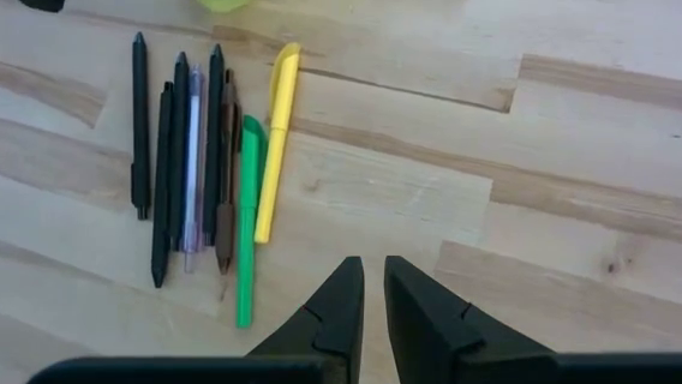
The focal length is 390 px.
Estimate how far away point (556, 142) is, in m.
0.24
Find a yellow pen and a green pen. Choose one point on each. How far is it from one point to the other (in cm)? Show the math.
Yellow pen: pixel (286, 66), depth ≈ 26.5 cm
Green pen: pixel (253, 136), depth ≈ 25.7 cm
Offset in the image plane ≈ 5.3 cm
Depth offset = 26.5 - 25.7 = 0.8 cm
Straight-line distance = √(offset in the image plane² + depth offset²) = √(5.3² + 0.8²) = 5.4 cm
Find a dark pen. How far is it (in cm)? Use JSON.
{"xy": [142, 166], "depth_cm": 27.0}
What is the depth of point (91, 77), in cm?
29.8
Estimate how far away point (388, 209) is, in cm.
24.5
